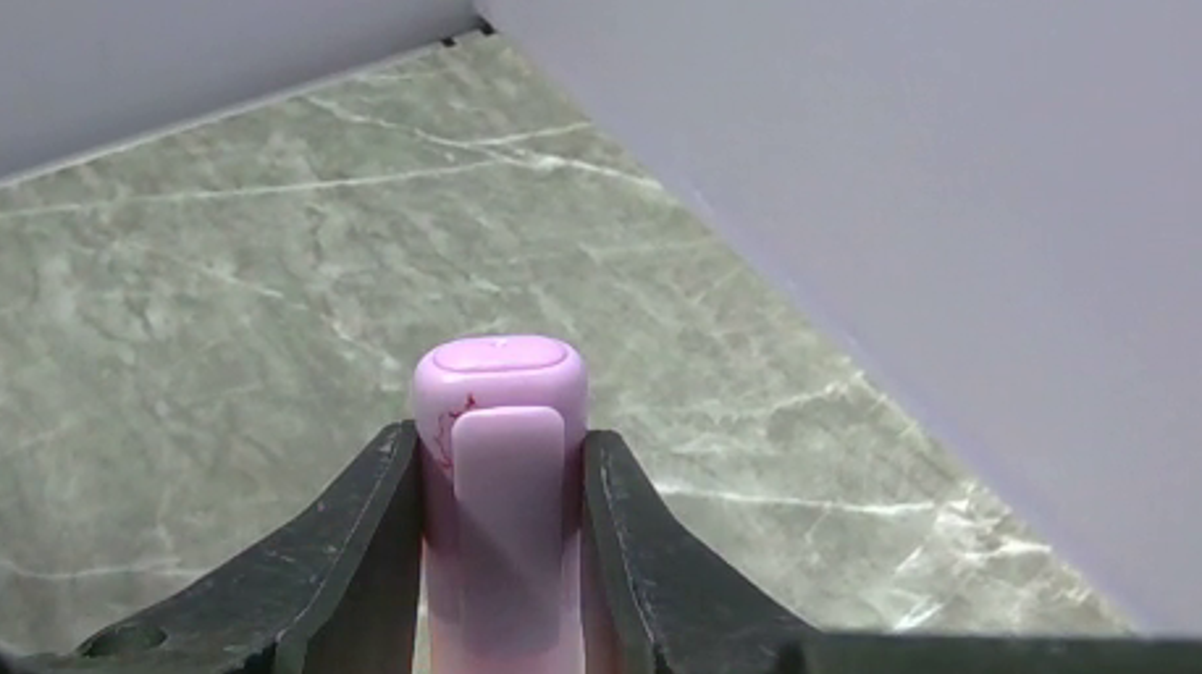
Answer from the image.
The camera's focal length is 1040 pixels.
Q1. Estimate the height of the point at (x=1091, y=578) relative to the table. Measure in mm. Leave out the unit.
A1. 0

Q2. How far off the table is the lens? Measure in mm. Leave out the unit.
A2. 356

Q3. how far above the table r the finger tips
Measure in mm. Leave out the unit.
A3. 235

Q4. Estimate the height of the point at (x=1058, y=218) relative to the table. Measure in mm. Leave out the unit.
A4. 122

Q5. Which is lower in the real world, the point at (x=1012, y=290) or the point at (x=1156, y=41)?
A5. point at (x=1012, y=290)

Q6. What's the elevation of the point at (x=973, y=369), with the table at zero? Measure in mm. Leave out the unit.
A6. 38

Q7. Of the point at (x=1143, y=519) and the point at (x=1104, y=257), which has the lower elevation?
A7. point at (x=1143, y=519)

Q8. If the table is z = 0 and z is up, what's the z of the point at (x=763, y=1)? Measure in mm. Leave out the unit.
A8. 124

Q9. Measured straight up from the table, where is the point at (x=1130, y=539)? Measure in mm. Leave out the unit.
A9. 26

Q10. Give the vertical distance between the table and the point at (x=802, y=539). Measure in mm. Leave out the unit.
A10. 0

